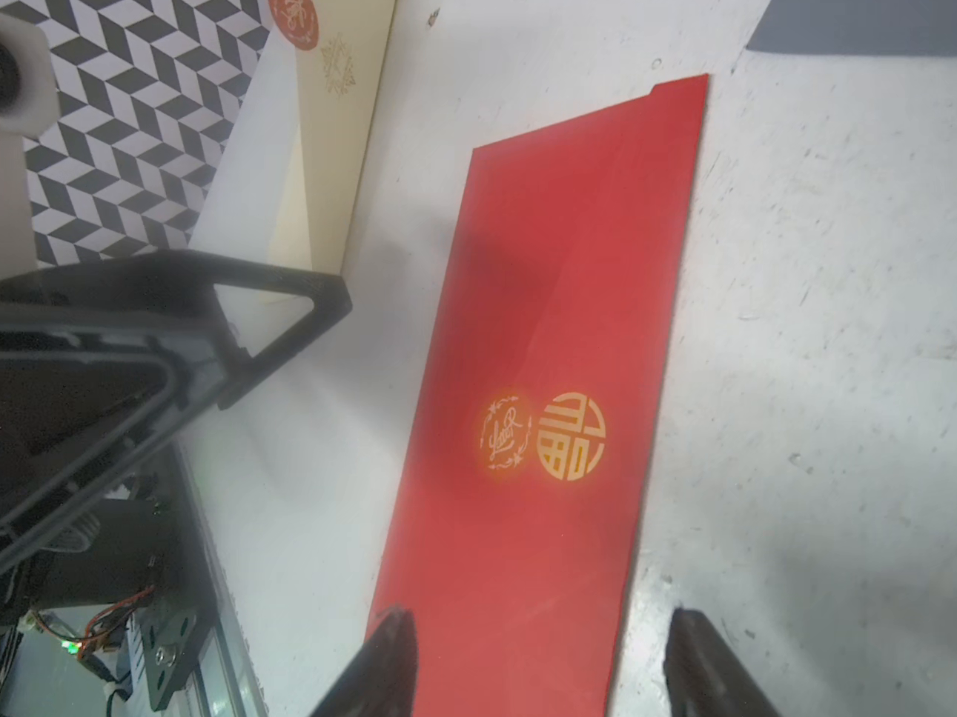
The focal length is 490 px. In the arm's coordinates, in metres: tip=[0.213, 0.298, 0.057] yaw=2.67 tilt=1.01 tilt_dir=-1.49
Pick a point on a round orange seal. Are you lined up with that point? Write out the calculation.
Round orange seal: at (293, 9)
Going straight down, the gripper lands at: (630, 607)
Gap right in the image: about -0.127 m
Gap up in the image: about 0.243 m
Image right, in the arm's axes = (cos(yaw), sin(yaw)) = (cos(2.67), sin(2.67)) = (-0.891, 0.454)
Image up, in the arm's axes = (-sin(yaw), cos(yaw)) = (-0.454, -0.891)
Move = gap right * image right + gap up * image up = -0.127 * (-0.891, 0.454) + 0.243 * (-0.454, -0.891) = (0.003, -0.274) m
Goal = tip + move = (0.213, 0.298) + (0.003, -0.274) = (0.216, 0.024) m
Length of the move = sqrt(0.003^2 + (-0.274)^2) = 0.274 m
Lined up (within 0.02 m)? 0.274 >= 0.02, so no
